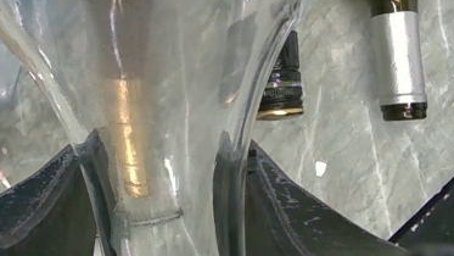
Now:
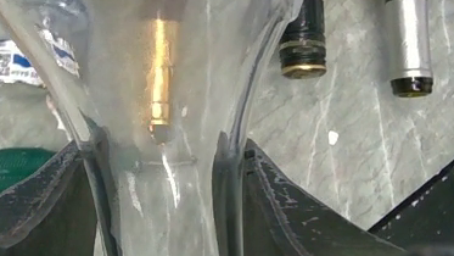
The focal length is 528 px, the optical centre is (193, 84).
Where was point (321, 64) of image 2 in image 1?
[297, 106]
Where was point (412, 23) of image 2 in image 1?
[401, 43]
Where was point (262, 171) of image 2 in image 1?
on the gripper
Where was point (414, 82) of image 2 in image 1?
[406, 108]
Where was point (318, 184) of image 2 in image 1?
hidden
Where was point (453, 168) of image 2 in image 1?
out of view
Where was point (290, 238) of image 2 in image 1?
on the gripper
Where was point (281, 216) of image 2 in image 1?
on the gripper
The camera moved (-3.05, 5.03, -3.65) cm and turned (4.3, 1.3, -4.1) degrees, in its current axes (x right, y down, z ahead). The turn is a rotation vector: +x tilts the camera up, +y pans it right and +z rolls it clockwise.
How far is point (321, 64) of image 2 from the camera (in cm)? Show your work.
Match in image 1: (297, 106)
Lens distortion: small
With the camera's turn undone = (297, 106) rotated by (-4.3, -1.3, 4.1) degrees = (282, 153)
Disparity in y = 153 - 64 = 89 px
Pixels from centre = 153 - 84 = 69 px
Depth = (focal length · move down - pixels from centre · move ahead) / disparity = (528 · 5.03 - 69 · (-3.65)) / 89 = (2655.84 - (-251.85)) / 89 = 2907.69 / 89 = 32.7 cm
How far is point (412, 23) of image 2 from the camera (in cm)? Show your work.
Match in image 1: (401, 43)
Lens distortion: small
With the camera's turn undone = (401, 43) rotated by (-4.3, -1.3, 4.1) degrees = (388, 97)
Disparity in y = 97 - 23 = 74 px
Pixels from centre = 97 - 84 = 13 px
Depth = (focal length · move down - pixels from centre · move ahead) / disparity = (528 · 5.03 - 13 · (-3.65)) / 74 = (2655.84 - (-47.45)) / 74 = 2703.29 / 74 = 36.5 cm
